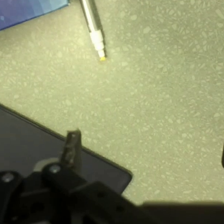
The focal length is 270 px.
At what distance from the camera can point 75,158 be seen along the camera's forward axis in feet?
0.42

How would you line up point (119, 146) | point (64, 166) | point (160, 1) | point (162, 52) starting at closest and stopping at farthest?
1. point (64, 166)
2. point (160, 1)
3. point (162, 52)
4. point (119, 146)

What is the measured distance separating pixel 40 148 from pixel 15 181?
220mm

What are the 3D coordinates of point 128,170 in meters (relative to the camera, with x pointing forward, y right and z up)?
(0.325, 0.019, -0.069)

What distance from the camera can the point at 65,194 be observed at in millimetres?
98

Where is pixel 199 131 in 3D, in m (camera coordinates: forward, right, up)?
(0.292, 0.093, -0.021)

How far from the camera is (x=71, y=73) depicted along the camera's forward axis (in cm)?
27.8

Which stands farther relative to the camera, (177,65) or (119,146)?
(119,146)

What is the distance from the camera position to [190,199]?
334mm

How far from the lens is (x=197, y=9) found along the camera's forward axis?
238mm

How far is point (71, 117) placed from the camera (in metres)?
0.30

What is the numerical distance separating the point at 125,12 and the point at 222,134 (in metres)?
0.16

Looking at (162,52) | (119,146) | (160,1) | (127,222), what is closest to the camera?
(127,222)

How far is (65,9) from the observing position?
0.25m

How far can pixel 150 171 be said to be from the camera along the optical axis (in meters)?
0.32

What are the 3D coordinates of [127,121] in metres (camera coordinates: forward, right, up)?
(0.296, 0.017, -0.010)

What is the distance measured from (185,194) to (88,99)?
167mm

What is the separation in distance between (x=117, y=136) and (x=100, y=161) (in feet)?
0.12

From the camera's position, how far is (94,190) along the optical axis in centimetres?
9.5

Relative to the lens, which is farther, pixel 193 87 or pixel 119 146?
pixel 119 146

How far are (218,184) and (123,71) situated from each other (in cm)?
17.5

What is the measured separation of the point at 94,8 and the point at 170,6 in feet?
0.22
